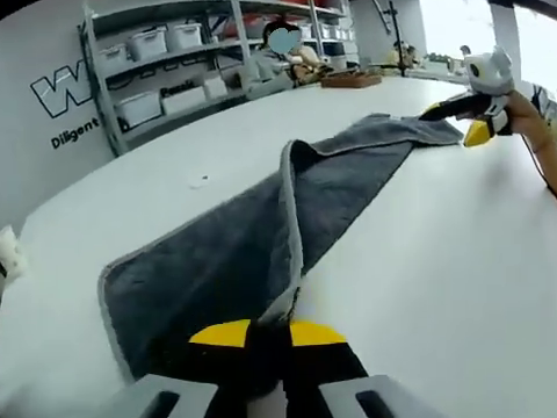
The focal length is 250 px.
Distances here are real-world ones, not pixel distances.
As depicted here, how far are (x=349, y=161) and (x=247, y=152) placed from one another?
222 mm

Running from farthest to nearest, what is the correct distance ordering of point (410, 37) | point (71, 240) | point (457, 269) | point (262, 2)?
1. point (410, 37)
2. point (262, 2)
3. point (71, 240)
4. point (457, 269)

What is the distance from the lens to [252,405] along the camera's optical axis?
4.65 inches

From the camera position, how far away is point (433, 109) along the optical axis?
1.124ft

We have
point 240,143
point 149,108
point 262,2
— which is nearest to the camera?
point 240,143

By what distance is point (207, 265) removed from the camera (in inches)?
8.71

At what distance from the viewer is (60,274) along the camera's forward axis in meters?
0.25

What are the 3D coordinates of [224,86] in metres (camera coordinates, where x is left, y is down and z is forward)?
(0.575, -1.344, 2.412)

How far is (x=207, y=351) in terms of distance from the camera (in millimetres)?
79

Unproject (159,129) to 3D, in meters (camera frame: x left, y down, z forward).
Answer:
(1.239, -0.842, 2.273)

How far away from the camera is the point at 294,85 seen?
1484 mm

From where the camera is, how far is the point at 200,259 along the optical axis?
0.23 metres

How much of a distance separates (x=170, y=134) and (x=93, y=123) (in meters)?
1.71

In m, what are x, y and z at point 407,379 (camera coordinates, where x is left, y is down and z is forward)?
(-0.086, 0.109, 0.114)

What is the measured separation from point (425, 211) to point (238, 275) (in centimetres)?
21.7

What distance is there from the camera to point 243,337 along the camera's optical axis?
0.09m

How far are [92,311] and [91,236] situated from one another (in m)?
0.19

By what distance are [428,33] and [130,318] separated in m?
6.48

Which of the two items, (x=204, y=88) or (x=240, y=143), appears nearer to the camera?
(x=240, y=143)

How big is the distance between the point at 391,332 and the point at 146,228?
12.81 inches

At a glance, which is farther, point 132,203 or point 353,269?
point 132,203

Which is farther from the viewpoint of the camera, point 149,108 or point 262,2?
point 262,2

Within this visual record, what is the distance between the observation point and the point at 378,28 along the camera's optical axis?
13.983 ft
